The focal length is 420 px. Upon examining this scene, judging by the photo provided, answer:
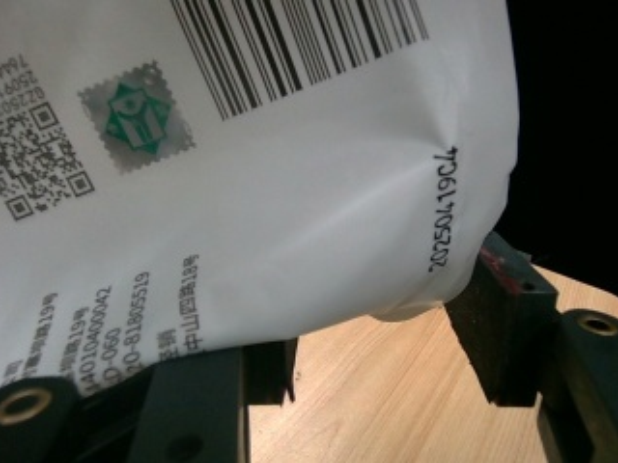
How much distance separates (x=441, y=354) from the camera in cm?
26.2

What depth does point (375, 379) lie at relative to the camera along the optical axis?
9.60 inches

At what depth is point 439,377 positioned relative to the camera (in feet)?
0.808

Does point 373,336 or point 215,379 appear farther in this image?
point 373,336

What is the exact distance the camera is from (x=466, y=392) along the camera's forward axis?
238 millimetres

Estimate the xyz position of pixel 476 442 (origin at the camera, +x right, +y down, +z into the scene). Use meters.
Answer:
(0.087, 0.110, 0.211)

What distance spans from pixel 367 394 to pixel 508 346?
17.8cm

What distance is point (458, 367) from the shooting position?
0.253m

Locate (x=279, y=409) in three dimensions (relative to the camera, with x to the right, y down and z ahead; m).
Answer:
(-0.016, 0.096, 0.225)

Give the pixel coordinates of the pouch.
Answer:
(215, 164)

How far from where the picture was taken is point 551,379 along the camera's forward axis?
0.070 metres

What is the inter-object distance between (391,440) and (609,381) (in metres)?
0.178

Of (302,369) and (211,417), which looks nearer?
(211,417)

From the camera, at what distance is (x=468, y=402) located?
23.2cm

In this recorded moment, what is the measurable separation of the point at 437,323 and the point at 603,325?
22.7cm

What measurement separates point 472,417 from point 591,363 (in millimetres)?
190

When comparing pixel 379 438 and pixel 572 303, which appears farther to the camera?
pixel 572 303

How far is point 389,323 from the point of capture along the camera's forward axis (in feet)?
0.931
